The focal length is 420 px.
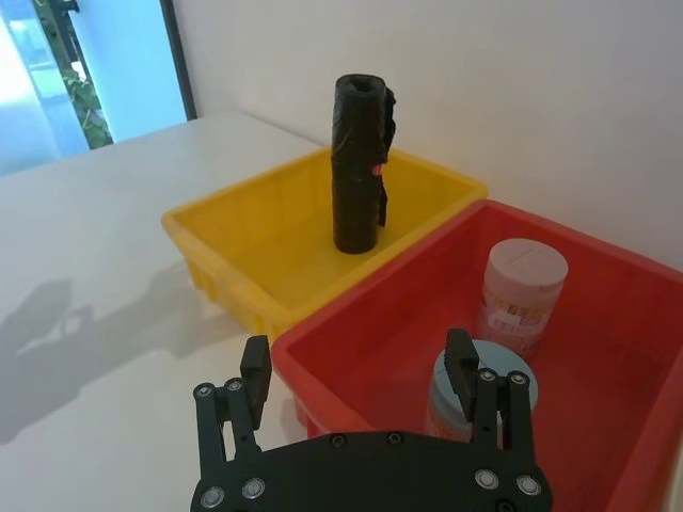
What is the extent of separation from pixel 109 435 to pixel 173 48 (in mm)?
754

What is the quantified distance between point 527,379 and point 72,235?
1.539 ft

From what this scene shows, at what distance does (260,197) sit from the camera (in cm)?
41.0

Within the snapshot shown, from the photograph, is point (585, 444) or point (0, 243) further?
point (0, 243)

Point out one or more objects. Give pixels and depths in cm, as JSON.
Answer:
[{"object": "pale pink lid", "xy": [523, 282], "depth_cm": 26.0}, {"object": "grey-blue lid", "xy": [501, 355], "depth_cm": 21.4}]

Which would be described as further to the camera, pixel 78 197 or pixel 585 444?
pixel 78 197

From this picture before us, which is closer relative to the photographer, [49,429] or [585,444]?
[585,444]

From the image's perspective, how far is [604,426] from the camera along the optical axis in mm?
270

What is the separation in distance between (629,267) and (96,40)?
135.6 centimetres

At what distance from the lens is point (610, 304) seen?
12.29 inches

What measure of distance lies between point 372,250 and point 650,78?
26.5 cm

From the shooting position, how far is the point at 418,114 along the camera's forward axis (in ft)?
1.60

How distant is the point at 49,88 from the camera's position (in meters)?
1.86

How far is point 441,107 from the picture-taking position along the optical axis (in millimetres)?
462

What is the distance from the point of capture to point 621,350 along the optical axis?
31.3 cm

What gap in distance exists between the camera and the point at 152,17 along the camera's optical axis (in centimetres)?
81.2

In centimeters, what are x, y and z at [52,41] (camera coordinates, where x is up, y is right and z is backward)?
(94.8, -127.9, -182.9)

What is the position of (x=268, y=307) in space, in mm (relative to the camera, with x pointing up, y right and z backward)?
(-33, -48, -267)
